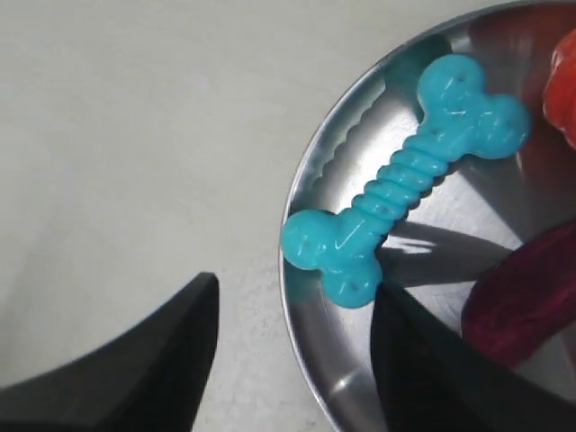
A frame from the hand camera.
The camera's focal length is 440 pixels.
Panning which way, left or right, would be sensible if you want the bone at [406, 181] centred in the shot? Answer: right
In the camera's view, which direction should the gripper travel to reach the bone at [406, 181], left or right? Answer: right
